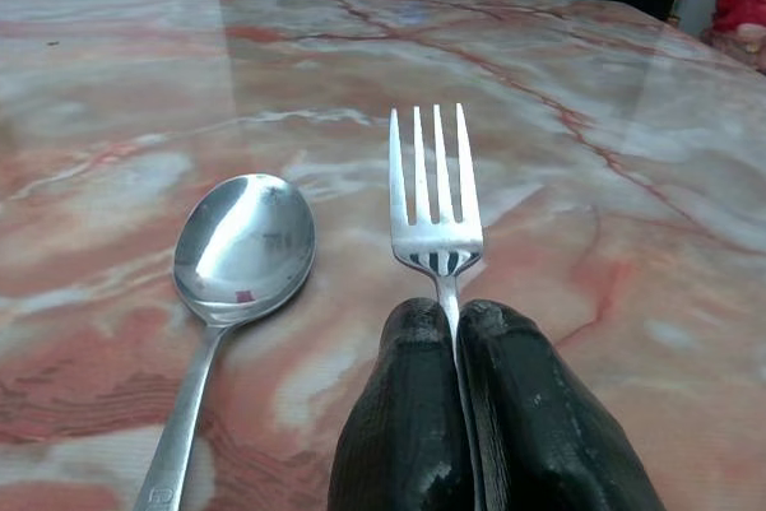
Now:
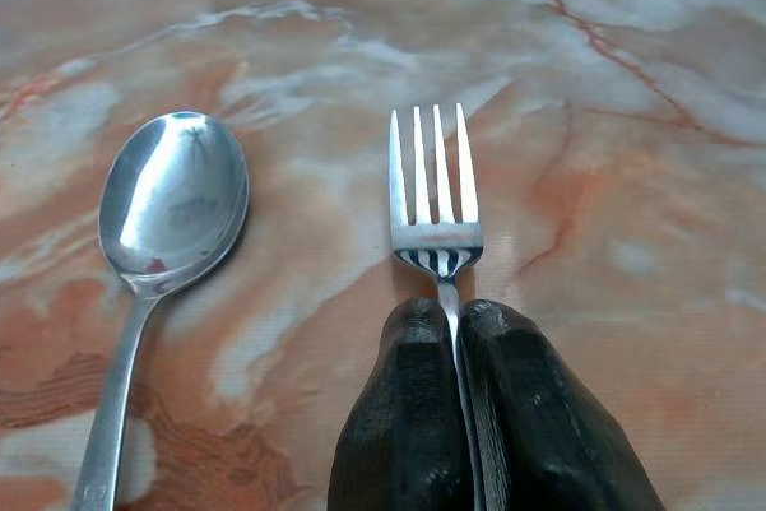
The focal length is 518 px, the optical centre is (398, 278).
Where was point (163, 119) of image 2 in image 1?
[245, 177]
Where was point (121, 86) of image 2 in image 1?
[193, 157]
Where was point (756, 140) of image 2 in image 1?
[765, 251]
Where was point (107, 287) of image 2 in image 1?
[172, 317]
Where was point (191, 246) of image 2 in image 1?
[264, 283]
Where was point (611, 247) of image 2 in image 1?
[648, 325]
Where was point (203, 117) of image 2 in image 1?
[279, 181]
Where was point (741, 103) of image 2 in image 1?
[746, 222]
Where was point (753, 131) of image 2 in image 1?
[761, 244]
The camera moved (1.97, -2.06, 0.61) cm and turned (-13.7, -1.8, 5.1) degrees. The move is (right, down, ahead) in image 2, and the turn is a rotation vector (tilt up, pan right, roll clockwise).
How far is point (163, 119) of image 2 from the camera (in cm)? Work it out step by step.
In image 1: (245, 177)
Lens distortion: small
Without the rotation = (245, 177) rotated by (13.7, 1.8, -5.1) degrees = (237, 56)
Shift in x = 237 - 163 = 74 px
Pixels from centre = 237 - 398 = -161 px
Depth = (focal length × move right - pixels from centre × move ahead) / shift = (518 × 1.97 - (-161) × 0.61) / 74 = (1020.46 - (-98.21)) / 74 = 1118.67 / 74 = 15.1 cm
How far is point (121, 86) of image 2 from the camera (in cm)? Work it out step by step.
In image 1: (193, 157)
Lens distortion: small
Without the rotation = (193, 157) rotated by (13.7, 1.8, -5.1) degrees = (179, 39)
Shift in x = 179 - 121 = 58 px
Pixels from centre = 179 - 398 = -219 px
Depth = (focal length × move right - pixels from centre × move ahead) / shift = (518 × 1.97 - (-219) × 0.61) / 58 = (1020.46 - (-133.59)) / 58 = 1154.05 / 58 = 19.9 cm
